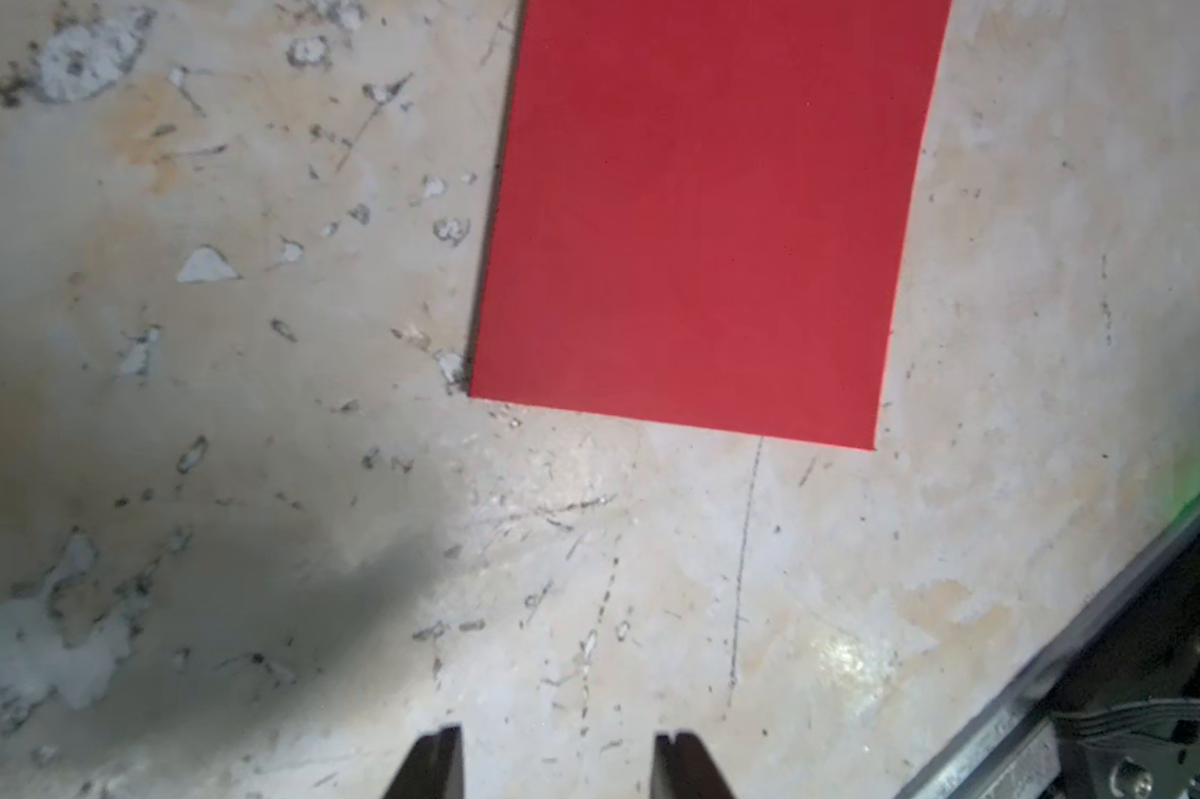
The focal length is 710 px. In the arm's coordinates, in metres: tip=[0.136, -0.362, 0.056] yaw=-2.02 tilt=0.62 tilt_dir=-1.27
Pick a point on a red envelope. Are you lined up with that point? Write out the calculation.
Red envelope: at (727, 93)
Where the gripper would land if lowered straight down: (460, 632)
Gap right in the picture ≈ 0.061 m
Gap up in the picture ≈ 0.102 m
Picture right, in the arm's axes = (cos(yaw), sin(yaw)) = (cos(-2.02), sin(-2.02)) = (-0.434, -0.901)
Picture up, in the arm's axes = (-sin(yaw), cos(yaw)) = (0.901, -0.434)
Move = gap right × picture right + gap up × picture up = 0.061 × (-0.434, -0.901) + 0.102 × (0.901, -0.434) = (0.065, -0.099) m
Target = tip + move = (0.136, -0.362) + (0.065, -0.099) = (0.201, -0.461) m
Length of the move = √(0.065² + (-0.099)²) = 0.118 m
Lined up (within 0.02 m)? 0.118 ≥ 0.02, so no
